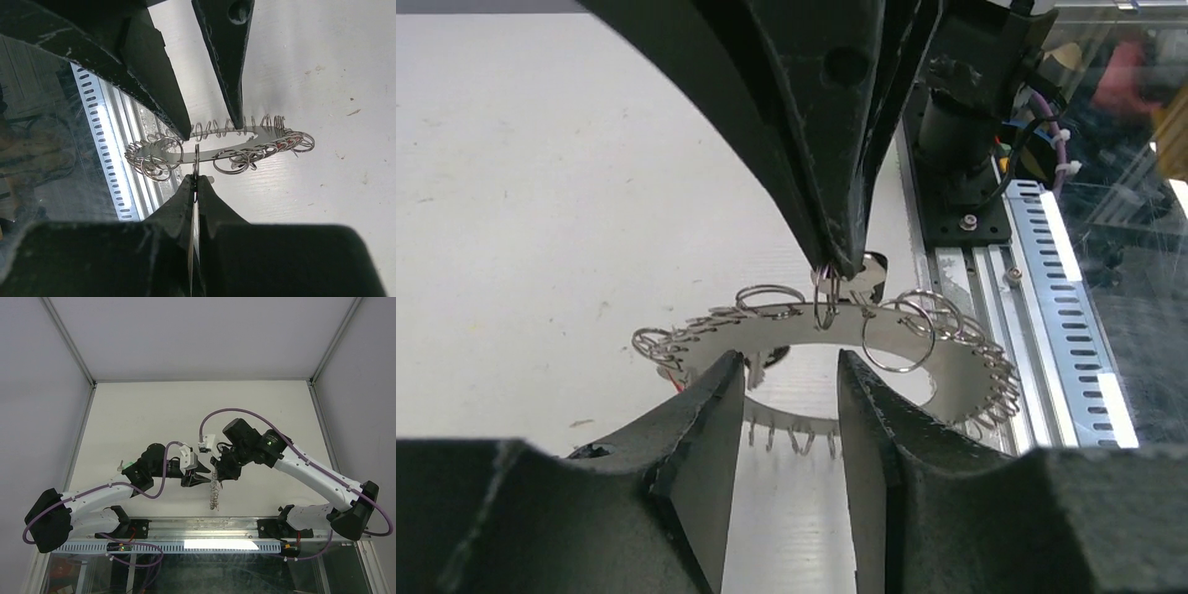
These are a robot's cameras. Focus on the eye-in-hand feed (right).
pixel (1087, 366) camera distance: 33.6 cm
closest to lens, pixel (1051, 341) or pixel (992, 524): pixel (992, 524)
greater camera distance (pixel (603, 364), pixel (707, 113)): pixel (603, 364)
larger camera distance pixel (460, 31) or pixel (694, 217): pixel (460, 31)
